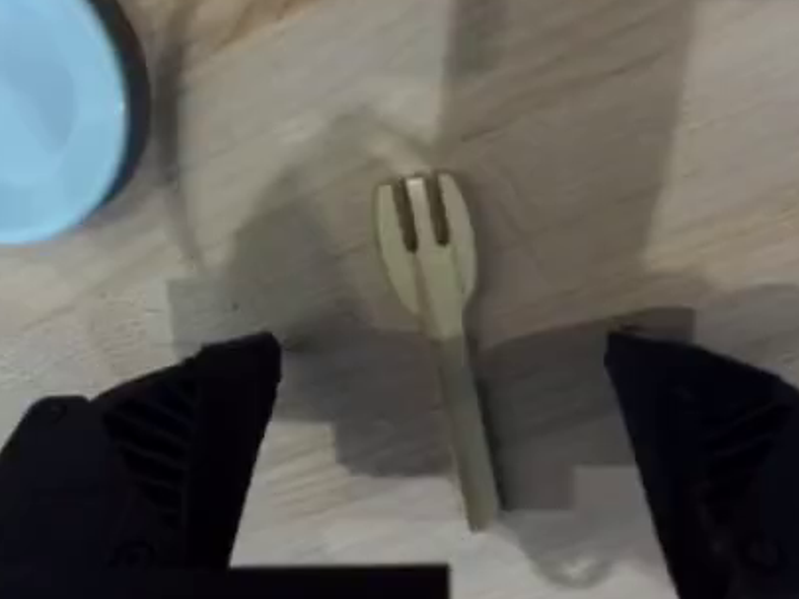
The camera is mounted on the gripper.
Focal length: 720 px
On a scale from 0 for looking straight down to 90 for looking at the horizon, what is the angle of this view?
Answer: 22°.
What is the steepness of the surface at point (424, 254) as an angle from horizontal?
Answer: 3°.
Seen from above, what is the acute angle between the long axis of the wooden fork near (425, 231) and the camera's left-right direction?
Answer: 73°.
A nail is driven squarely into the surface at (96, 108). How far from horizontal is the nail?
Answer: 68°.
